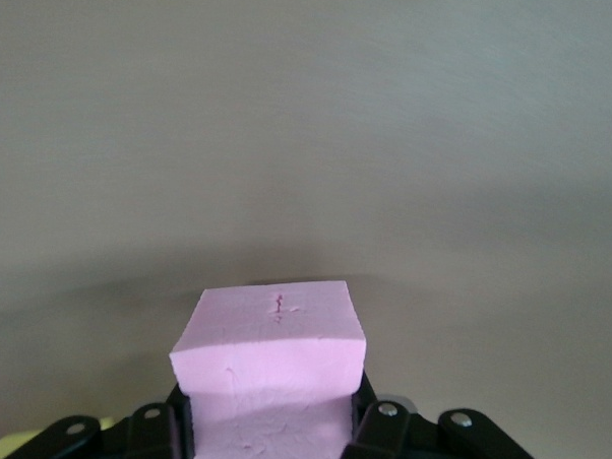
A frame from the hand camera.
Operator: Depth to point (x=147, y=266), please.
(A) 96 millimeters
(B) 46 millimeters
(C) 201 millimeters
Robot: C
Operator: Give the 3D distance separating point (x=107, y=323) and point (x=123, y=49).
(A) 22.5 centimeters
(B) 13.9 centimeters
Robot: B
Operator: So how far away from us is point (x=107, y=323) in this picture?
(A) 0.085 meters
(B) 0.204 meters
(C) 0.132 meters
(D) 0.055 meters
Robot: B
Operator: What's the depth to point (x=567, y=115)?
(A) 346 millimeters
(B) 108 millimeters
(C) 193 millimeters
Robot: C
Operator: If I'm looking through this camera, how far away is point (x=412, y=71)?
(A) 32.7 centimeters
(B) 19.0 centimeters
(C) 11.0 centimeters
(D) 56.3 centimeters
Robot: B
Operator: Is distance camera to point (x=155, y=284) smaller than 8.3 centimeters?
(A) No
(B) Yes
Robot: A
